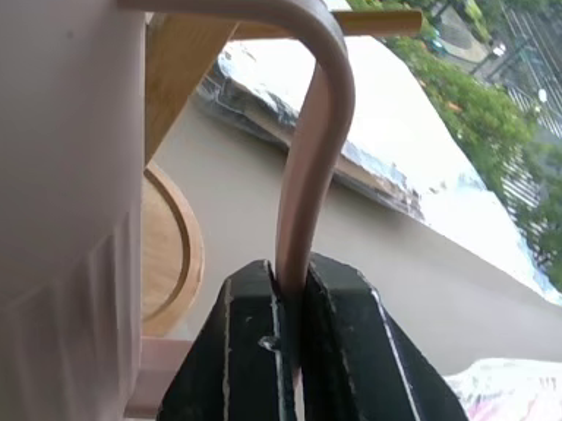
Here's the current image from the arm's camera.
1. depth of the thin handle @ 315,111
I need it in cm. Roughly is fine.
~8 cm.
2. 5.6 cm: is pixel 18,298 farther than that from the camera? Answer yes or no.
Yes.
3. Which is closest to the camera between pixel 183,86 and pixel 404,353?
Pixel 404,353.
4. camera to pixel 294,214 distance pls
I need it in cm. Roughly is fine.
~8 cm.
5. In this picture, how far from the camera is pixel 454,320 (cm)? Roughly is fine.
~38 cm.
